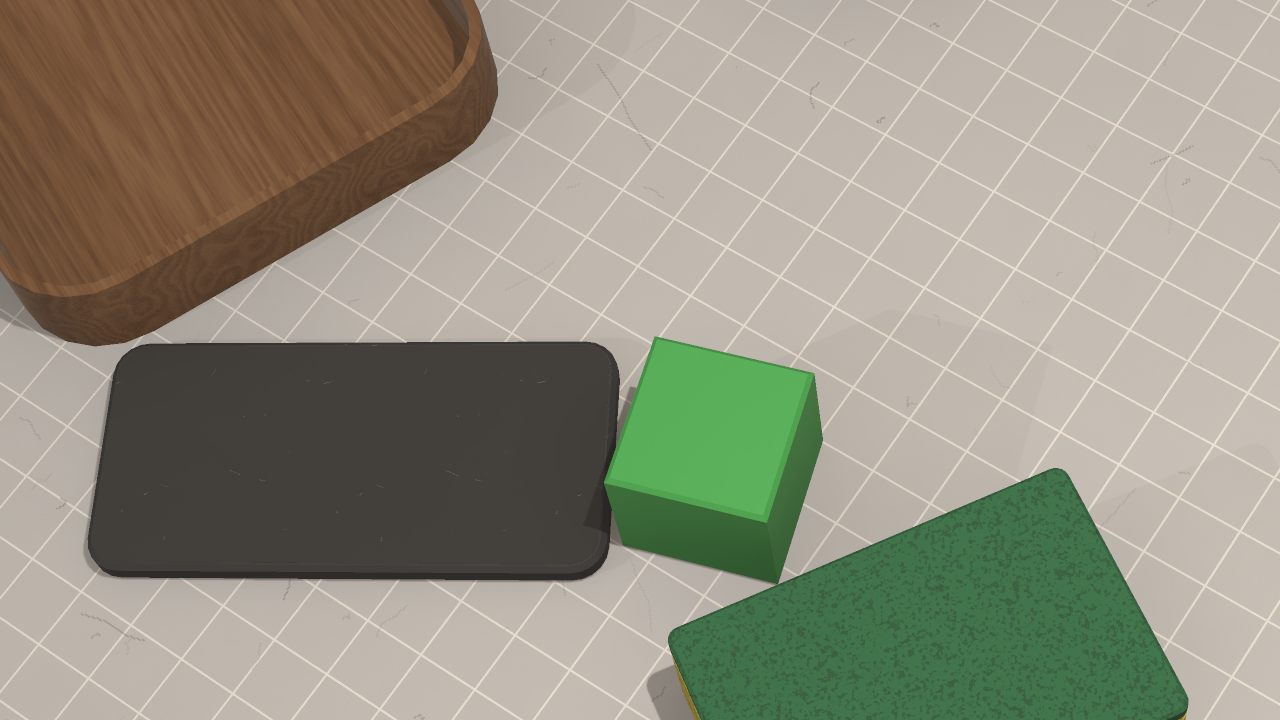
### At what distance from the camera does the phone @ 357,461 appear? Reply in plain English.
Around 75.4 cm.

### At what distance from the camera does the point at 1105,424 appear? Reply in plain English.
Around 74.2 cm.

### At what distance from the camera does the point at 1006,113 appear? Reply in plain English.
Around 79.0 cm.

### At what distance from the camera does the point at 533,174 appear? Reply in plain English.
Around 79.9 cm.

